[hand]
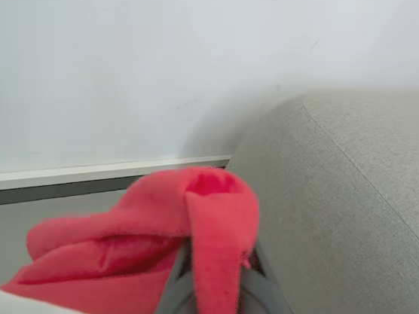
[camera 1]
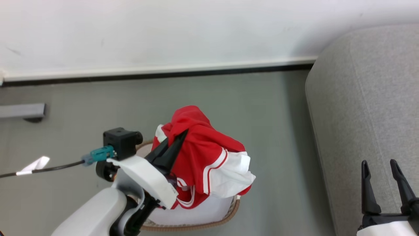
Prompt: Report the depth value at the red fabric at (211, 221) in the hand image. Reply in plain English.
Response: From the look of it, the red fabric at (211, 221) in the hand image is 0.086m from the camera.

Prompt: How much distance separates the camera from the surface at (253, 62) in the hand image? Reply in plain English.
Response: From the lens, the surface at (253, 62) in the hand image is about 0.676m away.

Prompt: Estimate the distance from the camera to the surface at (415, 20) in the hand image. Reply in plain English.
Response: The distance from the camera to the surface at (415, 20) in the hand image is 0.808m.

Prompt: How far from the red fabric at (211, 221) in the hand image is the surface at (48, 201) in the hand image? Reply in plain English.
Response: distance from the surface at (48, 201) in the hand image to the red fabric at (211, 221) in the hand image is roughly 0.652m

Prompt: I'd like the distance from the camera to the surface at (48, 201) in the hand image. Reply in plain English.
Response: From where the picture was taken, the surface at (48, 201) in the hand image is about 0.665m away.

